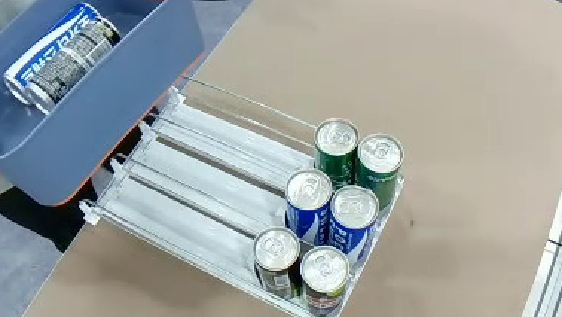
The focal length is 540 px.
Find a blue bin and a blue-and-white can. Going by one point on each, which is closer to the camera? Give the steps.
Blue bin: at (54, 152), depth ≈ 49.9 cm
Blue-and-white can: at (354, 209), depth ≈ 56.2 cm
Depths: 49.9 < 56.2
Answer: blue bin
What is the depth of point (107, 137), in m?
0.555
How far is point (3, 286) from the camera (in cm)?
169.6
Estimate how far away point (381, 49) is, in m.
0.829
